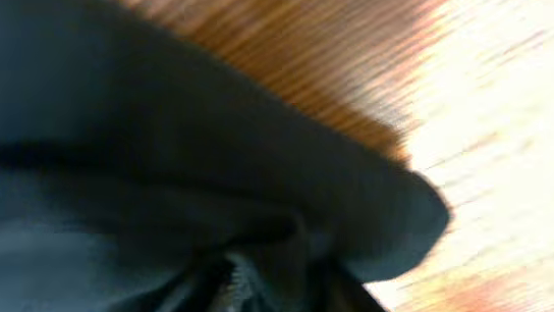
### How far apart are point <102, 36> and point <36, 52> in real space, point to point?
1.7 centimeters

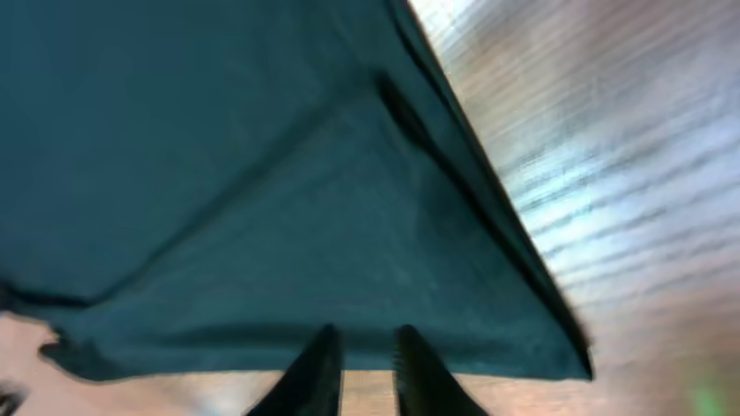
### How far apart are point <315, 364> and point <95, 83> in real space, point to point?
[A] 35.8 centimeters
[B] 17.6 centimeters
[B] 17.6 centimeters

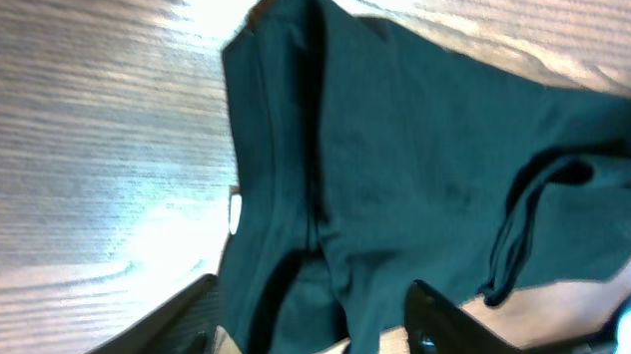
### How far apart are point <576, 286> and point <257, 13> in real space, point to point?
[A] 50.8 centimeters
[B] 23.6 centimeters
[A] 50.8 centimeters

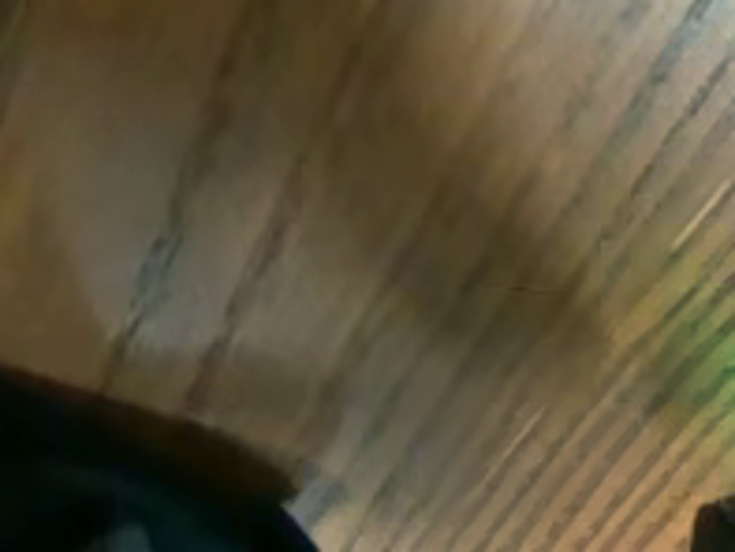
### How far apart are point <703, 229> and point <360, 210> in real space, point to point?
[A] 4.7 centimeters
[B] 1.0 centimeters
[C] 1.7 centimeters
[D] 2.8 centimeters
[D] 2.8 centimeters

